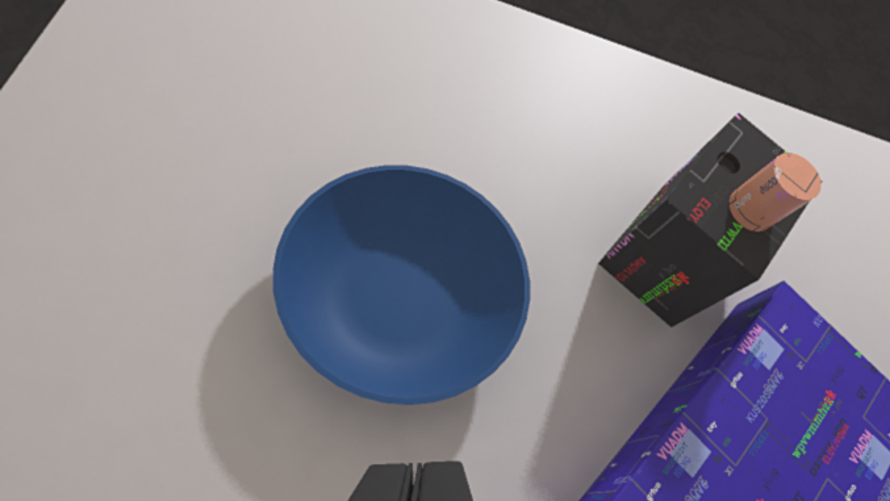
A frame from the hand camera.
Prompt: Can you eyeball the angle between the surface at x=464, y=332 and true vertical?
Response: 61 degrees

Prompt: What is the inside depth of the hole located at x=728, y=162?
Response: 0.4 cm

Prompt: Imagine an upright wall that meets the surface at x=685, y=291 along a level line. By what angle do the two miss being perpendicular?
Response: 90 degrees

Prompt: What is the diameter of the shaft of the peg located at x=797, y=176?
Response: 2.5 cm

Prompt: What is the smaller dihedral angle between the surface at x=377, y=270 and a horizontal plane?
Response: 0 degrees

